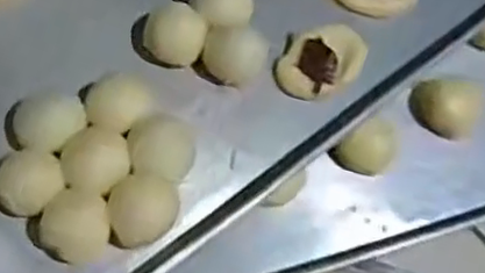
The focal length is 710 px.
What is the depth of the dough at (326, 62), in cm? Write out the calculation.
Endpoints: (274, 63), (364, 63)
Physical span ≈ 6.1 cm
Apparent span = 364 − 274 = 90 px
Distance = focal length × physical span / apparent span = 710 × 6.1 / 90 = 48.1 cm
